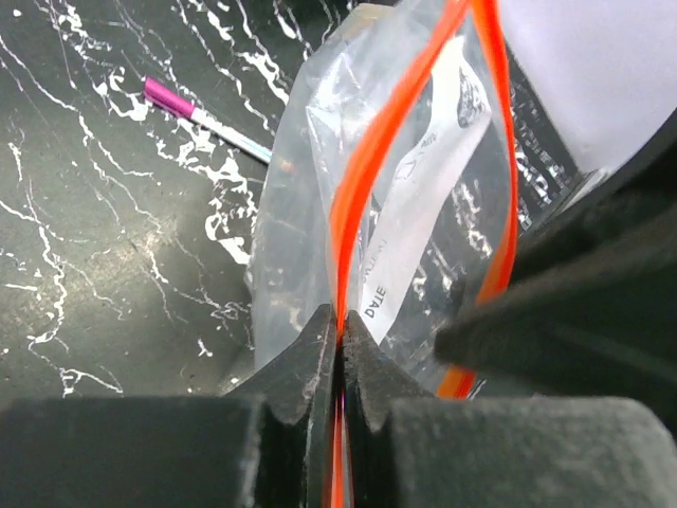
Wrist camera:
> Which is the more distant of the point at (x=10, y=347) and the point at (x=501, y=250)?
The point at (x=10, y=347)
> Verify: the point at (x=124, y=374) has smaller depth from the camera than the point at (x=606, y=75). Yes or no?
Yes
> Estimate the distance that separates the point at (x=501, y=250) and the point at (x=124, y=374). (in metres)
0.276 m
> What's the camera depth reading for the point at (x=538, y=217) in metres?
0.606 m
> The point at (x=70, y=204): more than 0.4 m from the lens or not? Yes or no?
No
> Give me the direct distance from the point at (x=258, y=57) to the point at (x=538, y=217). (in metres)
0.408 m
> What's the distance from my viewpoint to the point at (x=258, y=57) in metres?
0.434 m
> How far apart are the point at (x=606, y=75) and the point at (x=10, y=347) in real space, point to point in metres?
0.745 m
